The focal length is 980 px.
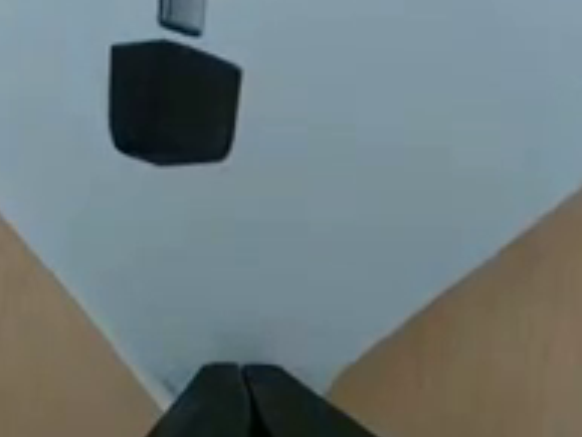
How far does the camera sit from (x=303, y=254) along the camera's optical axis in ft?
0.363

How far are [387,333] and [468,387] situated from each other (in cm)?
1.6

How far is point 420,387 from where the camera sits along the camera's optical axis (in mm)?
124

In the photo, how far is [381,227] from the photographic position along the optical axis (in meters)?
0.111

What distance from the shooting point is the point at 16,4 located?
0.348 ft

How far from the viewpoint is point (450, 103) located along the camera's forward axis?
11.0 cm

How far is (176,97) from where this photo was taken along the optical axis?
107 mm

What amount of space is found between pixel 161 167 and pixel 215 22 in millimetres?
17

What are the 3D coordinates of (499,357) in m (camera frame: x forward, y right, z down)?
(0.124, 0.025, 0.017)

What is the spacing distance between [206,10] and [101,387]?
49 mm

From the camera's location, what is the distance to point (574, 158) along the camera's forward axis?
11.2 centimetres

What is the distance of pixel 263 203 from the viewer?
110 mm

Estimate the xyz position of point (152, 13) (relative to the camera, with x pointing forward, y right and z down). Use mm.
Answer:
(107, -16, -23)

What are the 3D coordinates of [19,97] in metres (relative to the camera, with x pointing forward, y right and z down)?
(0.107, -0.031, -0.014)

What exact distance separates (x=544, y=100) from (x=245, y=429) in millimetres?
50

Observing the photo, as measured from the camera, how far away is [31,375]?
4.77 inches

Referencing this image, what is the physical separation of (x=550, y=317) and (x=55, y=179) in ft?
0.203
